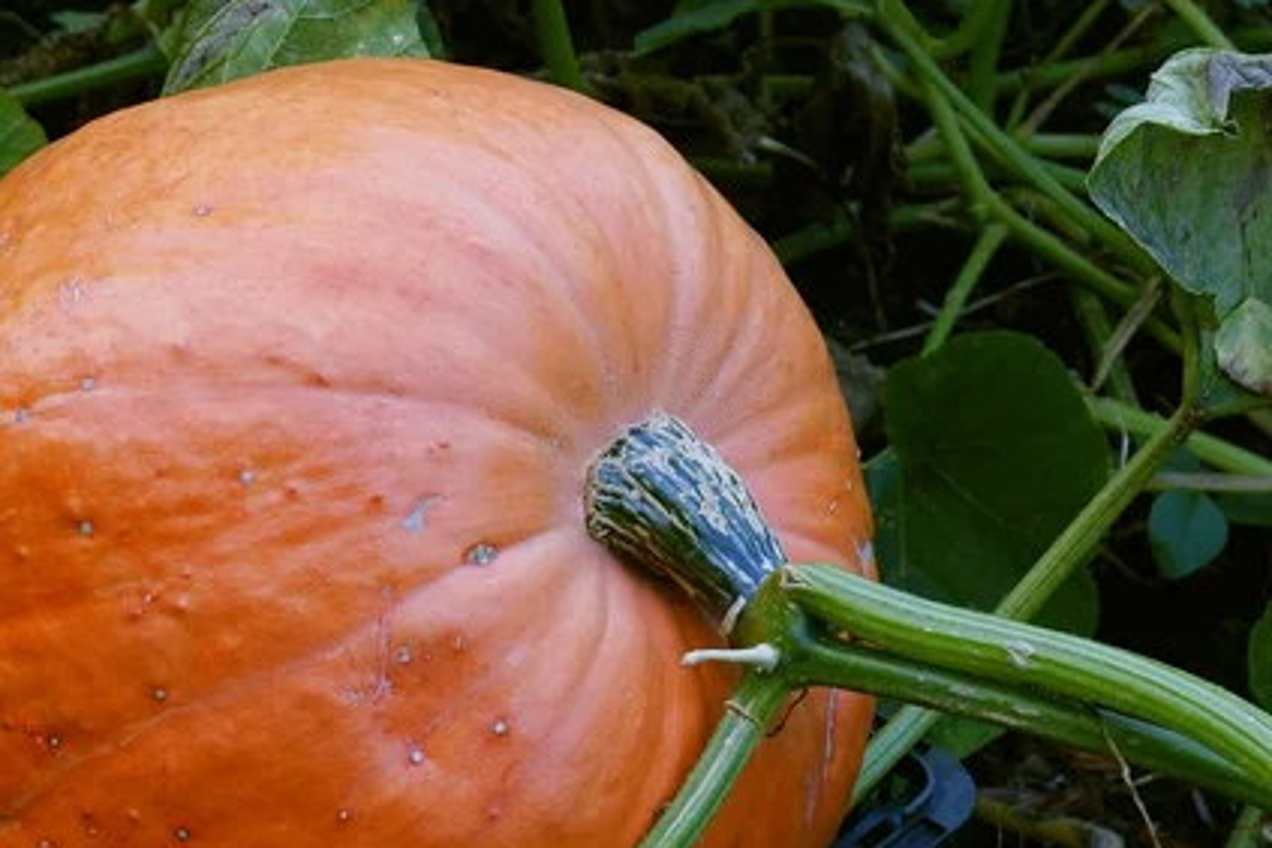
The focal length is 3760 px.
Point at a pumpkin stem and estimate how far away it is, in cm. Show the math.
Location: (681, 515)
Endpoints: (605, 449), (762, 584)
Size in pixels = sqrt((762 - 605)**2 + (584 - 449)**2) = 207 px
Real size ~ 5.9 cm
Depth = focal length * real size / size in pixels = 3760 * 5.9 / 207 = 107.2 cm
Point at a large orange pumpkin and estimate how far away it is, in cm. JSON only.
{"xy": [302, 584], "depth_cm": 103.7}
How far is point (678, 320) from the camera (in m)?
1.118
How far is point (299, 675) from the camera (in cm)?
103.6
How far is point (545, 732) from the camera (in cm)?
105.1
